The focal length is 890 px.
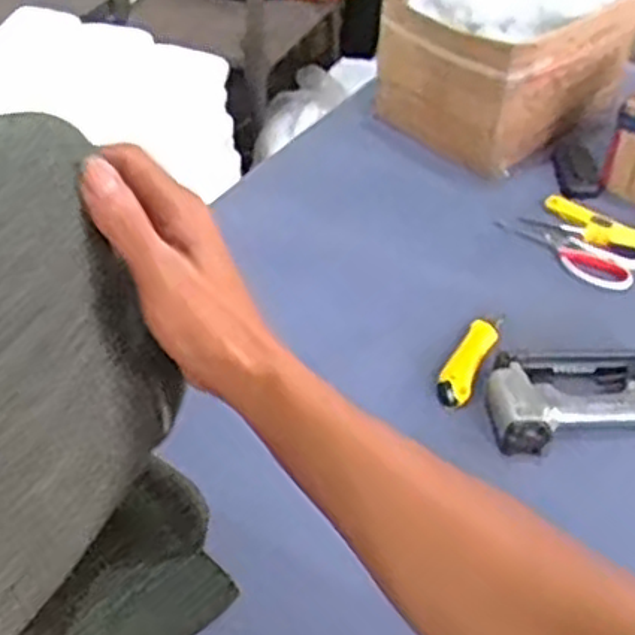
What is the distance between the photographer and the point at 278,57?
97.30 inches

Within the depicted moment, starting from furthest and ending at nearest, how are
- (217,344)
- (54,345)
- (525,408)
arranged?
(525,408) → (217,344) → (54,345)

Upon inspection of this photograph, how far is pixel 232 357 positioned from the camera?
42.3 centimetres

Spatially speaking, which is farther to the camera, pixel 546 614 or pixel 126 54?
pixel 126 54

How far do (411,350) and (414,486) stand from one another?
0.672 m

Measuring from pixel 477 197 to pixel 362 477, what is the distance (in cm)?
92.1

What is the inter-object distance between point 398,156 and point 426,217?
0.489 ft

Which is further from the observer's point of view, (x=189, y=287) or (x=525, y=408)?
(x=525, y=408)

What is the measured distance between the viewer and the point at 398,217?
4.363 feet

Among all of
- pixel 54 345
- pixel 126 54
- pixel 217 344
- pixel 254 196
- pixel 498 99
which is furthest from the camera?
pixel 126 54

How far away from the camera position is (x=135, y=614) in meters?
0.430

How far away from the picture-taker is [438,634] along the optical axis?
0.414m

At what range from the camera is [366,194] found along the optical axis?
1387mm

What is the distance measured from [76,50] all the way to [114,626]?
2006 millimetres

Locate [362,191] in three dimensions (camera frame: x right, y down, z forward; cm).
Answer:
(6.5, -19.0, 139.5)

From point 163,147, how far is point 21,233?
6.307ft

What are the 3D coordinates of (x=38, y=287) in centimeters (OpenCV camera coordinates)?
(-11.9, -1.3, 37.0)

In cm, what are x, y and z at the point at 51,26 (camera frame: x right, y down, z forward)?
(-67.3, -73.3, 224.9)

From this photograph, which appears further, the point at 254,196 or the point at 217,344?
the point at 254,196

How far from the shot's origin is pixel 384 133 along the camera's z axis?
56.35 inches

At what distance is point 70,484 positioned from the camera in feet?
1.291

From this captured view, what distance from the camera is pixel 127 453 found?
43.4cm

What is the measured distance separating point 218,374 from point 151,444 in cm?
6.4
